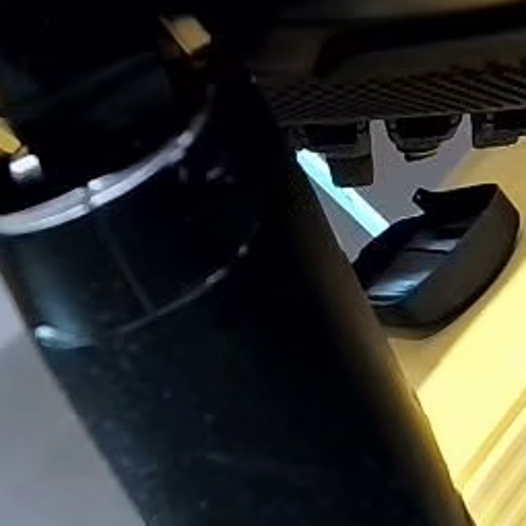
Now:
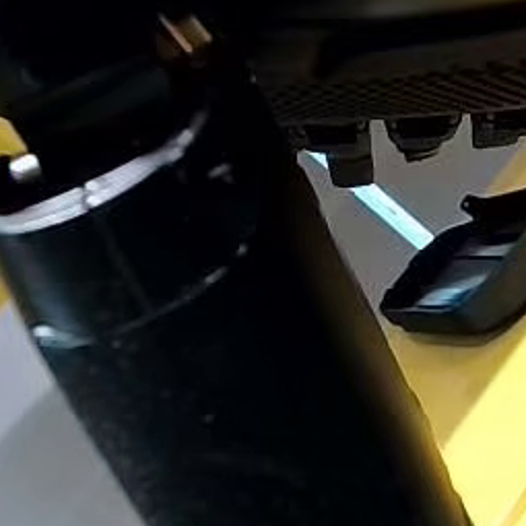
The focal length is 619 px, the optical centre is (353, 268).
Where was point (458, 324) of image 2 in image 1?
[405, 317]
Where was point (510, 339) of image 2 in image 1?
[451, 333]
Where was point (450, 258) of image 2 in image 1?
[400, 250]
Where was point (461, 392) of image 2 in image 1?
hidden
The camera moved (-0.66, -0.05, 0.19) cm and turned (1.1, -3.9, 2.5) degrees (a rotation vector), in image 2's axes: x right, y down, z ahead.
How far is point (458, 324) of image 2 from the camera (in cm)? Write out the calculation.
Match in image 1: (405, 317)
Lens distortion: small
Without the rotation = (405, 317) rotated by (-1.1, 3.9, -2.5) degrees = (450, 326)
Parallax in x = 450 − 458 = -8 px, too small to triangulate
Depth by eye ≈ 46.6 cm
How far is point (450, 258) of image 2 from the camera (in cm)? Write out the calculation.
Match in image 1: (400, 250)
Lens distortion: small
Without the rotation = (400, 250) rotated by (-1.1, 3.9, -2.5) degrees = (442, 259)
Parallax in x = 442 − 450 = -8 px, too small to triangulate
Depth by eye ≈ 59.1 cm
